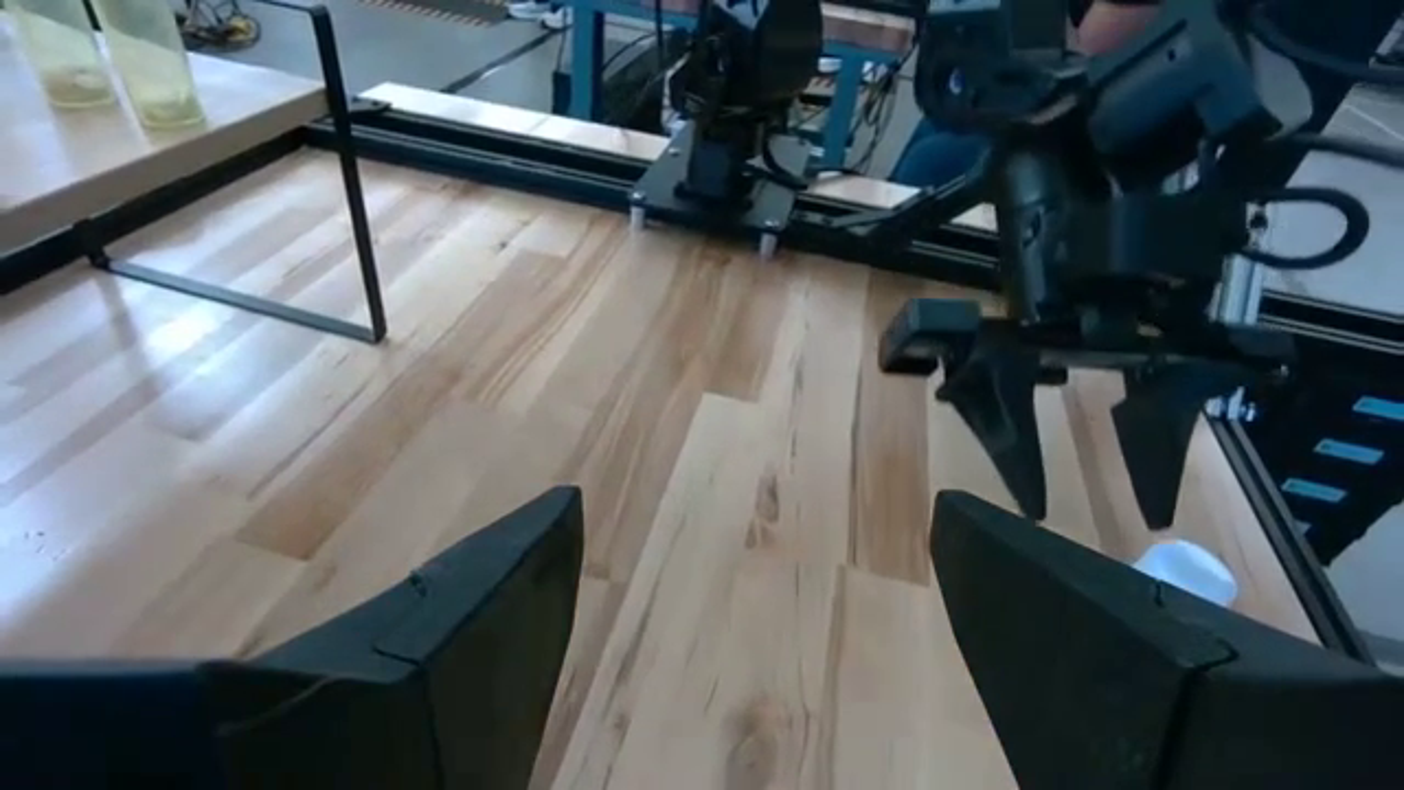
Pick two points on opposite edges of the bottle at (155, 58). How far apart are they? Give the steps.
Real size ≈ 2.4 cm
Edge pixels: (119, 70), (183, 49)
Size in pixels = √((183 - 119)² + (70 - 49)²) = 67 px
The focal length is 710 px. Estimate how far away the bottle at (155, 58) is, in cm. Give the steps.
Distance from the camera = focal length · real size / size in pixels = 710 · 2.4 / 67 = 25.4 cm
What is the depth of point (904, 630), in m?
0.311
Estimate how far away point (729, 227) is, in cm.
56.9
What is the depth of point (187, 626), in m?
0.273
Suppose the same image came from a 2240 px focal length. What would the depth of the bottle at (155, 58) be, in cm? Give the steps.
Distance from the camera = focal length · real size / size in pixels = 2240 · 2.4 / 67 = 80.2 cm
